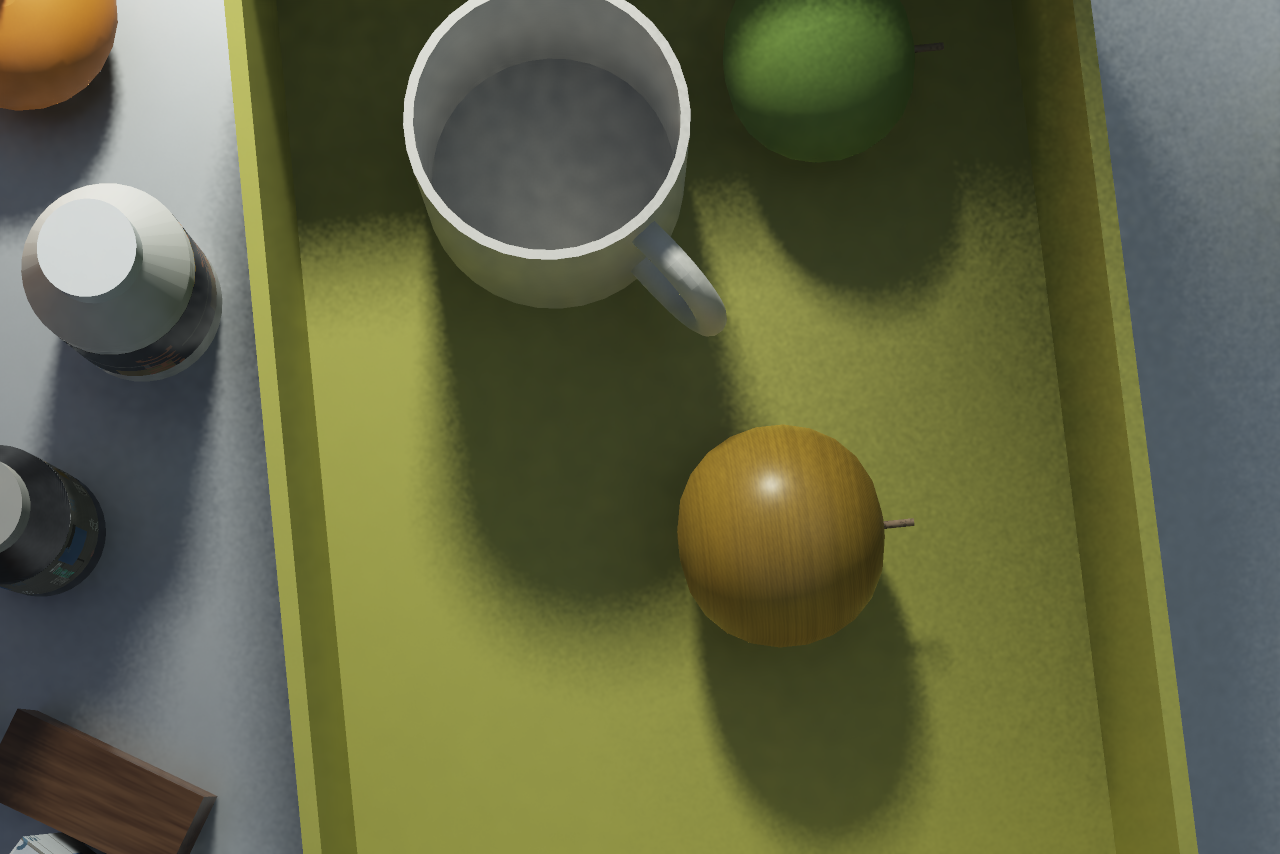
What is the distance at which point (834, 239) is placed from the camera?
1.023 metres

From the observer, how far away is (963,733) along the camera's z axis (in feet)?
3.295

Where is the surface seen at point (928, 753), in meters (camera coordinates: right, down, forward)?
(0.096, 0.108, 1.004)

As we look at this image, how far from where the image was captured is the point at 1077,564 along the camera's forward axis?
39.81 inches

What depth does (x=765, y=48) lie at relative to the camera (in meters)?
0.968

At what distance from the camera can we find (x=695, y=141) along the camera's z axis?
3.368ft

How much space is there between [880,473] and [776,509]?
0.271 ft

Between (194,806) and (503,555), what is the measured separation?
0.431ft

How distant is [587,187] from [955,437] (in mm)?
150

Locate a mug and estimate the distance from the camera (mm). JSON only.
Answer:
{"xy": [557, 154], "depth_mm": 1022}

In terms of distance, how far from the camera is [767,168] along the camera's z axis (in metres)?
1.026

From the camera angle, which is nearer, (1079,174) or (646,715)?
(1079,174)

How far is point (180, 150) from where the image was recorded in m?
1.028

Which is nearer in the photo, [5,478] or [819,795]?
[5,478]

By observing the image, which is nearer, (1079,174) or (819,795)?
(1079,174)

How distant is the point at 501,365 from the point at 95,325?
148mm

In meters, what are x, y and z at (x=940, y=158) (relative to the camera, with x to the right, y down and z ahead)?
(0.102, -0.091, 1.026)

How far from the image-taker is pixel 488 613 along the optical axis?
3.307ft
